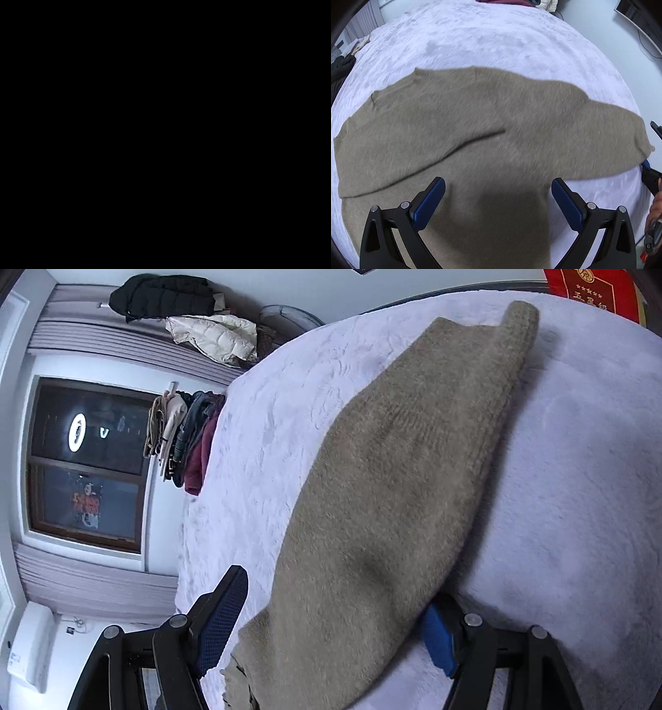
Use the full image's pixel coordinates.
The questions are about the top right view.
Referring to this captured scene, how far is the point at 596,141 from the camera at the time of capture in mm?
122

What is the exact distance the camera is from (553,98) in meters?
0.136

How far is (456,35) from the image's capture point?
7.10 inches

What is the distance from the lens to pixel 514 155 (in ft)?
0.395

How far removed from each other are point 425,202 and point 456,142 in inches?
2.72

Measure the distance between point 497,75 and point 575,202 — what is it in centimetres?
16.0

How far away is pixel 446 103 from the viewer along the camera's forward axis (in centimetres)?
13.9

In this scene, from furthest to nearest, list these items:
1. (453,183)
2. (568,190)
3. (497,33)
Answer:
1. (497,33)
2. (453,183)
3. (568,190)

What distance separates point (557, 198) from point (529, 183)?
0.101ft

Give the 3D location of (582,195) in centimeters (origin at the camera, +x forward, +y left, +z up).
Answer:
(10.5, -9.1, -5.9)

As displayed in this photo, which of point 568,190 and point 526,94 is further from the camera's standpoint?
point 526,94

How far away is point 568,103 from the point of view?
133mm

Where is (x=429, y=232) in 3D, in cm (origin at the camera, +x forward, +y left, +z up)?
(9.0, 7.0, -9.5)

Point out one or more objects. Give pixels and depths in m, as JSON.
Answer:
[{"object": "white bedspread", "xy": [496, 41], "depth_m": 0.174}, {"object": "tan sweater", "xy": [476, 128], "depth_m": 0.129}]

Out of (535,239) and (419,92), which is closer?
(535,239)

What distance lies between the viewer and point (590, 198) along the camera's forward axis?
103 millimetres

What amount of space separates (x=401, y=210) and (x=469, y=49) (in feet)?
0.736

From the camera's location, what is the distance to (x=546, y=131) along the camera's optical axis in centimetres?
12.6
